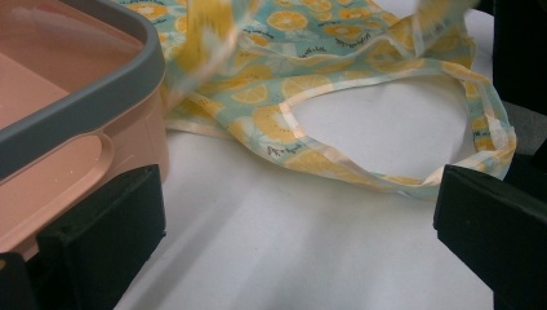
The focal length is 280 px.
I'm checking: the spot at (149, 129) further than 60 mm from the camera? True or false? true
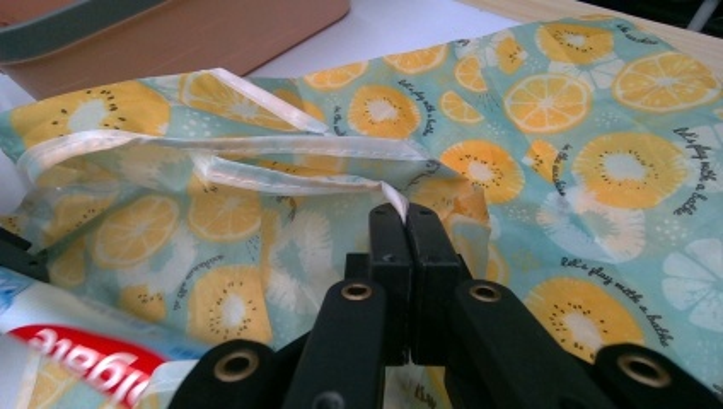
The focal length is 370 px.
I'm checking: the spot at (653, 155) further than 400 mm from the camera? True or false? false
